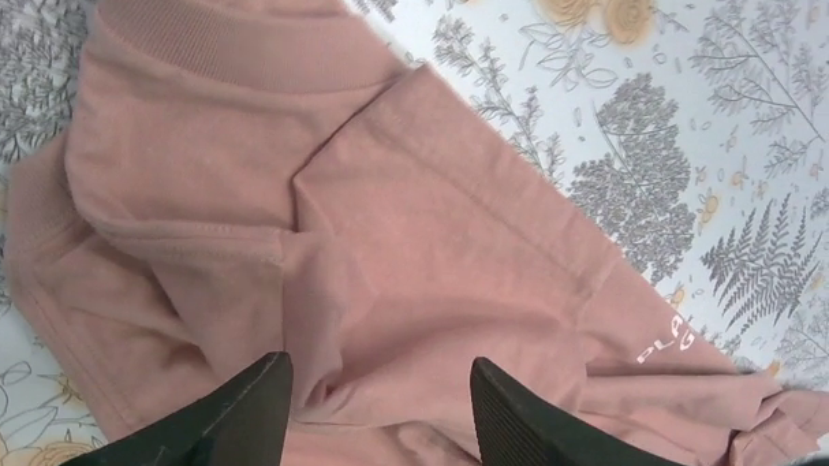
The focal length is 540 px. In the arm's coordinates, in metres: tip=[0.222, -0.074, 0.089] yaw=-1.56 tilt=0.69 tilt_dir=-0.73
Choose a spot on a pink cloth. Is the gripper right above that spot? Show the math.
Pink cloth: at (257, 189)
Going straight down, the gripper lands at: (325, 322)
Error right in the image ~ -0.007 m
Error up in the image ~ 0.038 m
Image right, in the arm's axes = (cos(yaw), sin(yaw)) = (cos(-1.56), sin(-1.56)) = (0.011, -1.000)
Image up, in the arm's axes = (-sin(yaw), cos(yaw)) = (1.000, 0.011)
Move = error right * image right + error up * image up = -0.007 * (0.011, -1.000) + 0.038 * (1.000, 0.011) = (0.038, 0.007) m
Goal = tip + move = (0.222, -0.074) + (0.038, 0.007) = (0.260, -0.067) m
Distance to move = sqrt(0.038**2 + 0.007**2) = 0.039 m
Lined up (within 0.02 m)? 0.039 >= 0.02, so no
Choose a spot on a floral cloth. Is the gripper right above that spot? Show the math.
Floral cloth: at (663, 93)
Going straight down, the gripper lands at: (325, 322)
Error right in the image ~ 0.206 m
Error up in the image ~ 0.071 m
Image right, in the arm's axes = (cos(yaw), sin(yaw)) = (cos(-1.56), sin(-1.56)) = (0.011, -1.000)
Image up, in the arm's axes = (-sin(yaw), cos(yaw)) = (1.000, 0.011)
Move = error right * image right + error up * image up = 0.206 * (0.011, -1.000) + 0.071 * (1.000, 0.011) = (0.073, -0.205) m
Goal = tip + move = (0.222, -0.074) + (0.073, -0.205) = (0.295, -0.279) m
Distance to move = sqrt(0.073**2 + (-0.205)**2) = 0.218 m
Lined up (within 0.02 m)? 0.218 >= 0.02, so no
